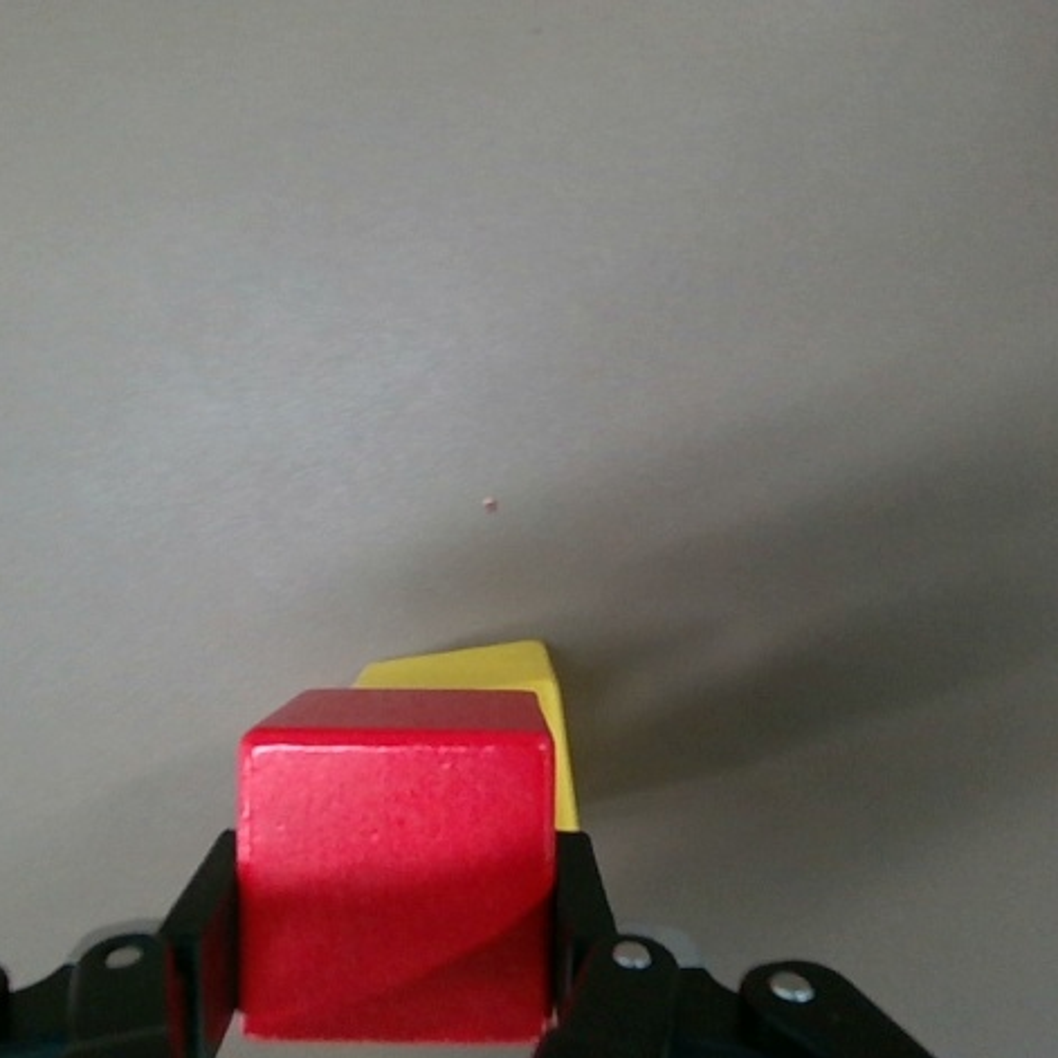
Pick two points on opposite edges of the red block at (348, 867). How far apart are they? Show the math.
Real size ≈ 4.9 cm
Edge pixels: (236, 867), (555, 867)
Size in the image = 555 − 236 = 319 px
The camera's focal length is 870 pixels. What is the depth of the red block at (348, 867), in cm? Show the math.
Distance = focal length × real size / size in the image = 870 × 4.9 / 319 = 13.4 cm
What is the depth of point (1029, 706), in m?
0.24
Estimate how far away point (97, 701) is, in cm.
24.3
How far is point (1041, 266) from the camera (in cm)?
22.4
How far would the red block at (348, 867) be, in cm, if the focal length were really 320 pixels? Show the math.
Distance = focal length × real size / size in the image = 320 × 4.9 / 319 = 4.9 cm
